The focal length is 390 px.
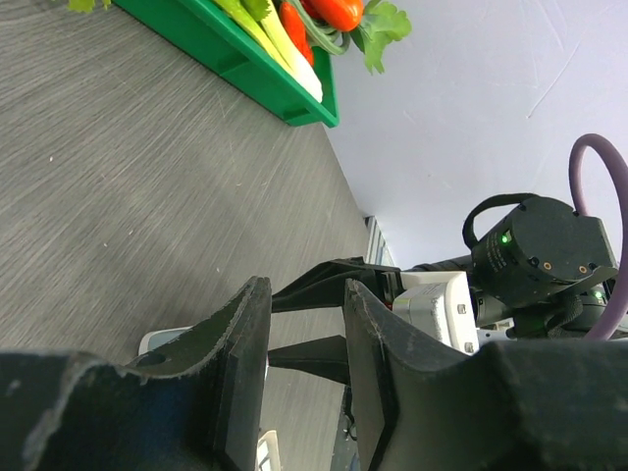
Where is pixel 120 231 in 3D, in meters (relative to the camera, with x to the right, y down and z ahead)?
(-0.128, -0.004, 0.253)

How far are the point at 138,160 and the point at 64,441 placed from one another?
27.8 cm

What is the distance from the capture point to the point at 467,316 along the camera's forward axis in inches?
7.63

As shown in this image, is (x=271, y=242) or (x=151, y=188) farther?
(x=271, y=242)

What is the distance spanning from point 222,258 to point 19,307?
6.52 inches

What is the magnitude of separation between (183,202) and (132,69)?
0.105m

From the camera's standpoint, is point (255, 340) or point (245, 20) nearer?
point (255, 340)

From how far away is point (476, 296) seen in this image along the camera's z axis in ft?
0.870

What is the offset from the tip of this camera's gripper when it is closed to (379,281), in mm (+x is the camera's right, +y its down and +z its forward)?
(46, 11, 109)

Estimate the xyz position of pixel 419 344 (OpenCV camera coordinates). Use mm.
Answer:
(22, 23, 81)

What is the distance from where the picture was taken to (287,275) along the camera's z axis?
44.1cm

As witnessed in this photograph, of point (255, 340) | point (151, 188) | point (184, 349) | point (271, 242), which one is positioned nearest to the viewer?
point (184, 349)

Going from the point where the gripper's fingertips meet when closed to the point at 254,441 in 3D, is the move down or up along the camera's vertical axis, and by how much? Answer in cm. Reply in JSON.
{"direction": "down", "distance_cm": 3.8}

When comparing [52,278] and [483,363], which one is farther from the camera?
[52,278]

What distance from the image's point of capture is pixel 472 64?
571 mm

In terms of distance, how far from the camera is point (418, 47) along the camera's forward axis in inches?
22.28

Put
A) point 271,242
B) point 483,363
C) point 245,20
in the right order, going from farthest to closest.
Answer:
point 271,242
point 245,20
point 483,363

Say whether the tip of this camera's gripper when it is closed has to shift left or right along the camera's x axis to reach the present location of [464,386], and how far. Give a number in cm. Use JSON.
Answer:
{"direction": "right", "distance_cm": 2.0}

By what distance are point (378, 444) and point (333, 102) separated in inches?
18.94

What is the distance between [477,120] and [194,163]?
491 mm

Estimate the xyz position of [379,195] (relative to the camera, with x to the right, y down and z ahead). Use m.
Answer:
(0.128, -0.083, 0.766)

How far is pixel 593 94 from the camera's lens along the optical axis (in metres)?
0.570

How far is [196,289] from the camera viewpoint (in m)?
0.307

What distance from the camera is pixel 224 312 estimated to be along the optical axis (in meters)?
0.104

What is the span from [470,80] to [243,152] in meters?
0.394

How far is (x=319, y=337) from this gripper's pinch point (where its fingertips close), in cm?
35.7

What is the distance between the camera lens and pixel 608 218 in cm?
67.8
